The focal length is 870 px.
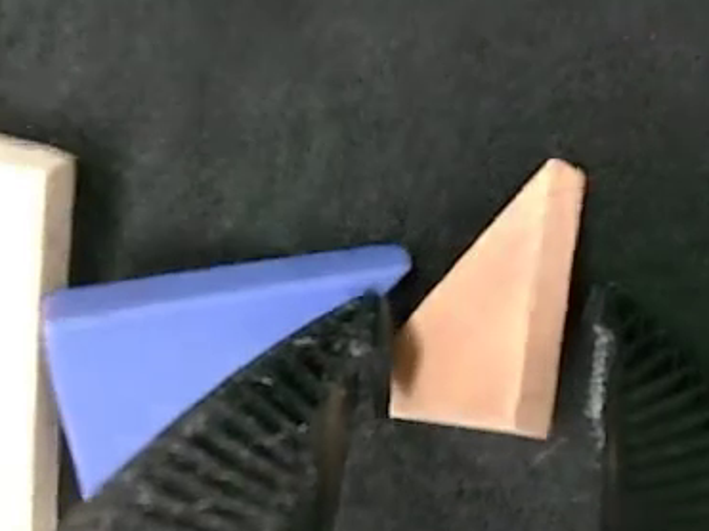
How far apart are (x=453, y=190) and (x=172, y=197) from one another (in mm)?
37

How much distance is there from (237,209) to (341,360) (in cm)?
2.4

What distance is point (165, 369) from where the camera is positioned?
0.397 ft

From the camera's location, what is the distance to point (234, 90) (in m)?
0.111

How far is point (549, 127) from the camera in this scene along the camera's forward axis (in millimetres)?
109

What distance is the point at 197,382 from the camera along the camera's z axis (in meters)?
0.122

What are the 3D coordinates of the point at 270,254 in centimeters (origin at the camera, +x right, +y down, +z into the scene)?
(-1.1, -0.1, 12.0)

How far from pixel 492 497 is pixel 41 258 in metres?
0.073

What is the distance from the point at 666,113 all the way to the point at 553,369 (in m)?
0.037

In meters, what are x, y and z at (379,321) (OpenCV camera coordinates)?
(0.003, 0.007, 0.117)

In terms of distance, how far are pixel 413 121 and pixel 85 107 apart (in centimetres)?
4.2

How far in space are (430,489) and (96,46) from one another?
79 millimetres

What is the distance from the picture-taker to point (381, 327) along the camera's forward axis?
0.383 ft

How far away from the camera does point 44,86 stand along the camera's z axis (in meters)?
0.113

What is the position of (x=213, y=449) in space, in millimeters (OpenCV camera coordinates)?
(-15, 20, 100)

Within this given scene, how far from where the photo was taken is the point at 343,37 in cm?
10.6

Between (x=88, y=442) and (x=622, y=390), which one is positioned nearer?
(x=622, y=390)

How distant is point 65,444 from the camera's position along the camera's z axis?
0.441 feet

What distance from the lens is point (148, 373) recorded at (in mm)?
121
